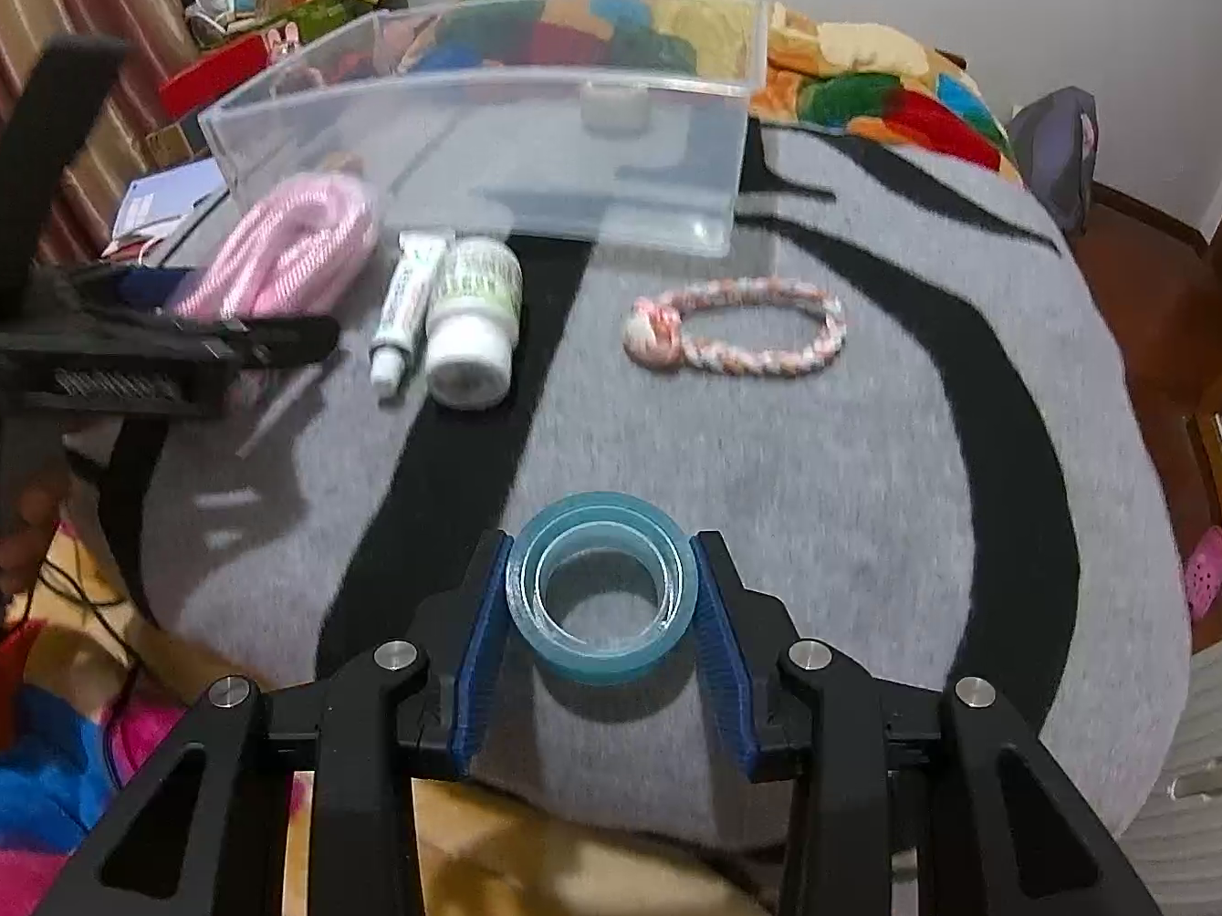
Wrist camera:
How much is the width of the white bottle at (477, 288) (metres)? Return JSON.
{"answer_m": 0.028}
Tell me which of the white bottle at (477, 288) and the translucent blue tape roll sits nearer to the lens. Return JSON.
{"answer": "translucent blue tape roll"}
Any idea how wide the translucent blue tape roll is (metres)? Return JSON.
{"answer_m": 0.037}
